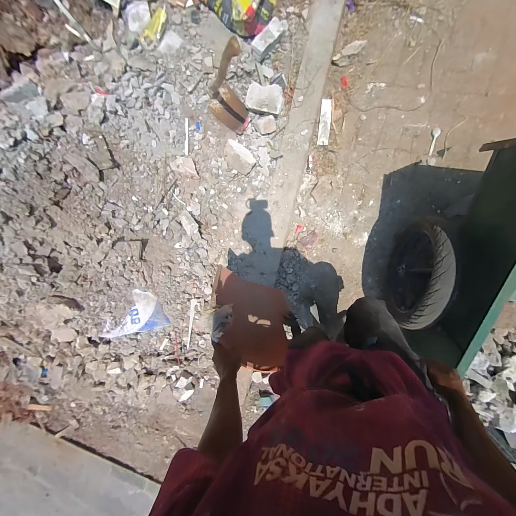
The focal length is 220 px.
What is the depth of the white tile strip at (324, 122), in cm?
125.9
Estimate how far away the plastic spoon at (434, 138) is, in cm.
115.9
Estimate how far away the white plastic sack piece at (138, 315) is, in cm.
119.2
